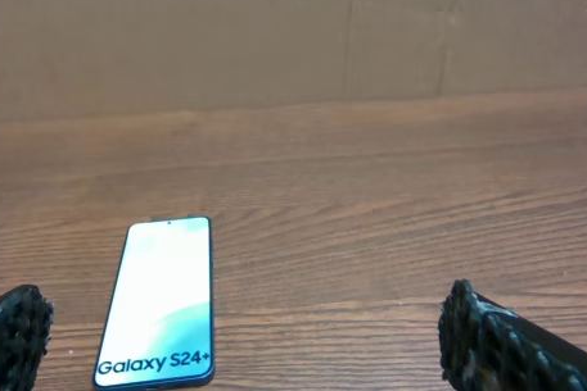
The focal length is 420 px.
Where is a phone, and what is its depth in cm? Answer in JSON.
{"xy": [156, 353], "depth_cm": 26.8}
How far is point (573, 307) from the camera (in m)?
0.293
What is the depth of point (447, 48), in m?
0.599
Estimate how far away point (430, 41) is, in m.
0.594
